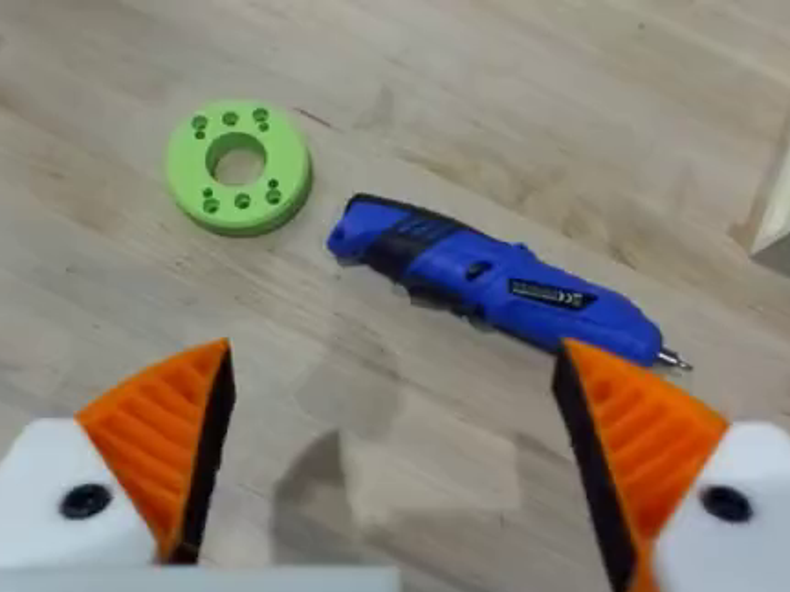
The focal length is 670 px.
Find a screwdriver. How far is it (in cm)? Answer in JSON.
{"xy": [492, 292], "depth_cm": 38.5}
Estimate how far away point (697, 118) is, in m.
0.469
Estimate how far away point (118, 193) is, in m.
0.430
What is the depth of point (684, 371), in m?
0.420
